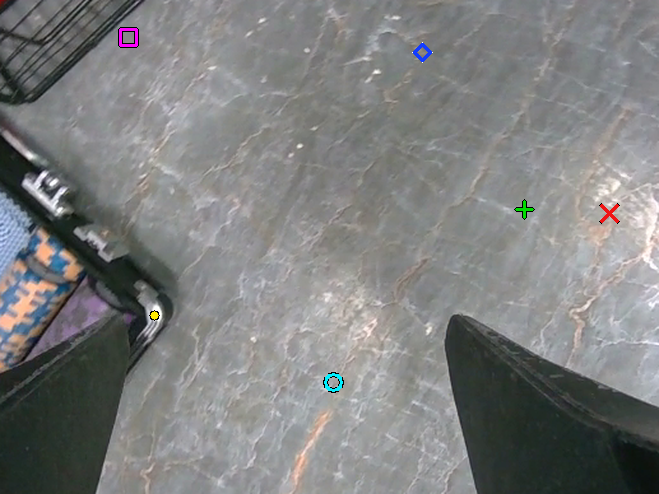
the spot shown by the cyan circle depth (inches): 13.3
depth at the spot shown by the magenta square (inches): 13.3
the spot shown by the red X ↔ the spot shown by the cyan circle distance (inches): 7.2
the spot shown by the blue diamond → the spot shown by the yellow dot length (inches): 8.4
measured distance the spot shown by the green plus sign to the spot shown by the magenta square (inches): 10.2
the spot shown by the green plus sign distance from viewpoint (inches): 12.4
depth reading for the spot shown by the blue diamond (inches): 12.4
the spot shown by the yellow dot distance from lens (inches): 12.2
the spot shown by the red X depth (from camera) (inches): 12.2
